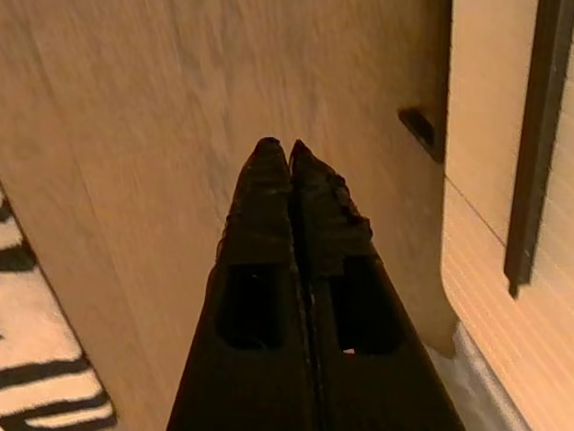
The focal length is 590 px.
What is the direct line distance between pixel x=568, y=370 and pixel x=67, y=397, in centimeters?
61.8 cm.
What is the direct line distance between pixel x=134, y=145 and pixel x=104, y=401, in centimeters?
39.8 cm.
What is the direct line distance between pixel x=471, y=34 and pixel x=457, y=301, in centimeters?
28.3 cm.
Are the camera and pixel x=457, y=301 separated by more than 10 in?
Yes.
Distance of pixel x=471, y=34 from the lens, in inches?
18.5 in.
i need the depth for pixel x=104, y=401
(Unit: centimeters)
80.9 cm.
